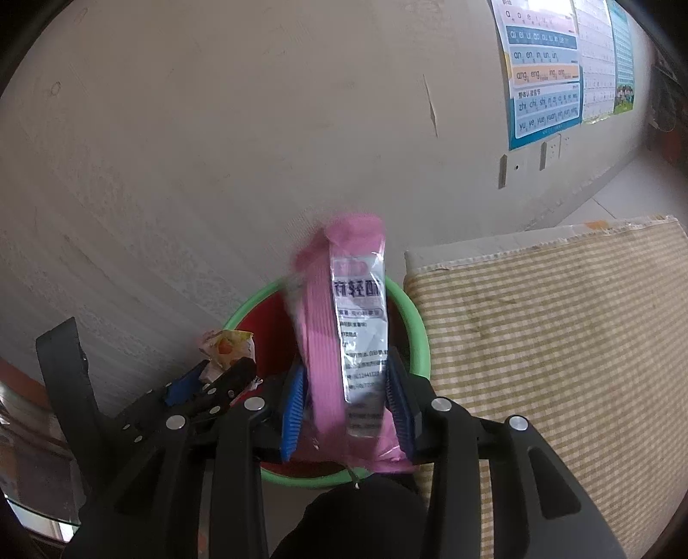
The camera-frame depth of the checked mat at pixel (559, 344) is 7.3 in.
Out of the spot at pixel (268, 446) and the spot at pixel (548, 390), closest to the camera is the spot at pixel (268, 446).
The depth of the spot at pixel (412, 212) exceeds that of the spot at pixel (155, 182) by 8.3 in.
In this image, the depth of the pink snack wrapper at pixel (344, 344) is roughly 4.0 in.
